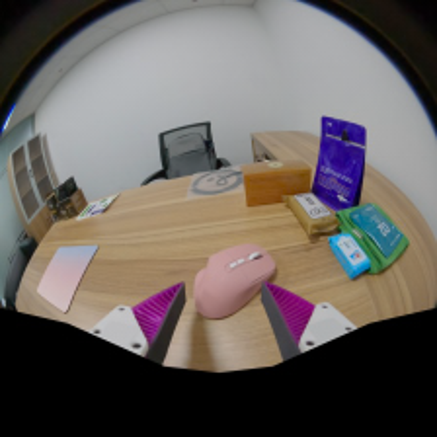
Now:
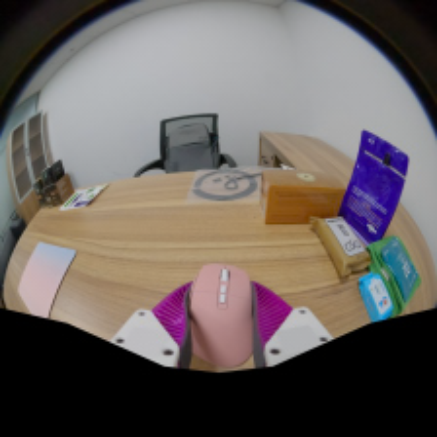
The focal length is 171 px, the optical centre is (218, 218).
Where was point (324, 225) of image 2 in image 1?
[293, 199]
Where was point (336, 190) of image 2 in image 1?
[302, 170]
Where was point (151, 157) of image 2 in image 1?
[154, 168]
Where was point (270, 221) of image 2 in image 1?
[251, 204]
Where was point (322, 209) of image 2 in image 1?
[294, 189]
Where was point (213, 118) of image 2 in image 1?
[207, 125]
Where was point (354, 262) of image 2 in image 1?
[319, 223]
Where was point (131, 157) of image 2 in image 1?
[135, 170]
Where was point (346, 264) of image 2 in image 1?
[310, 225]
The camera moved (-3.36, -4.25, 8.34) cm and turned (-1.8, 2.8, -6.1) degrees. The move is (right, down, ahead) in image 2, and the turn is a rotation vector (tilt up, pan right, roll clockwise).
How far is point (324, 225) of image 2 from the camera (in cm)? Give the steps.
In image 1: (293, 199)
Lens distortion: too large to triangulate
Estimated depth ≈ 23.4 cm
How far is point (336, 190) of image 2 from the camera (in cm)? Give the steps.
In image 1: (302, 170)
Lens distortion: too large to triangulate
Estimated depth ≈ 24.3 cm
